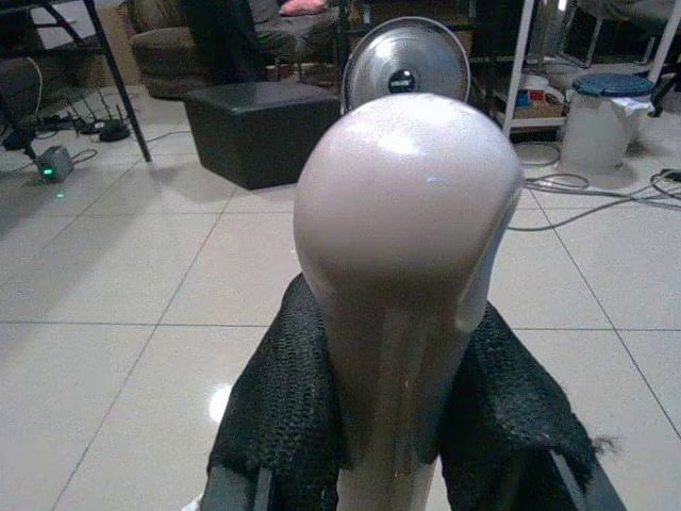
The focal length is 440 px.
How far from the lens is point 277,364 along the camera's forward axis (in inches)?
2.54

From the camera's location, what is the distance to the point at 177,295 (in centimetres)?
106.7

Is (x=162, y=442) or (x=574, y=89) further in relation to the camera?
(x=574, y=89)

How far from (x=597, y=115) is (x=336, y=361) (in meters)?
1.563

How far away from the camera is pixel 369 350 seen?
5.6 centimetres

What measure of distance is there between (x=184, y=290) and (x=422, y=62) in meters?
0.979

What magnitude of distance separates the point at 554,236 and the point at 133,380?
1080 millimetres

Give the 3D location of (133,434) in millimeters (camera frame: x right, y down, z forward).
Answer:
(-379, 318, 774)

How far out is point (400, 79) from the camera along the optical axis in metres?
1.353

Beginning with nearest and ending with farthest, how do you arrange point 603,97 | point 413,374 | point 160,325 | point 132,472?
point 413,374 < point 132,472 < point 160,325 < point 603,97

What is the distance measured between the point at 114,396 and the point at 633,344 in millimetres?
1035

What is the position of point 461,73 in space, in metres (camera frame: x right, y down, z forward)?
(0.359, -0.566, 1.332)

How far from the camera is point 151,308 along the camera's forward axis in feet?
3.386

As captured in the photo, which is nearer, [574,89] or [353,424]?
[353,424]

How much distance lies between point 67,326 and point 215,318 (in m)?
0.345

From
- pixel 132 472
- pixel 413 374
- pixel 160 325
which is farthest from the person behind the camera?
pixel 160 325

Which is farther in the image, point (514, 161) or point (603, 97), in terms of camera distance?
point (603, 97)

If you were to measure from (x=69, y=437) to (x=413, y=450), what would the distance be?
91.8cm

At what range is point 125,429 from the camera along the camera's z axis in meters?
0.783

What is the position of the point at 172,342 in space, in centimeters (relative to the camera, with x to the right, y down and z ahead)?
(-37.5, 18.5, 94.3)

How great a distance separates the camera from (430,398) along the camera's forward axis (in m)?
0.064

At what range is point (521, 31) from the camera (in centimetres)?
138.1

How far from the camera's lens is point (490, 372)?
0.214ft
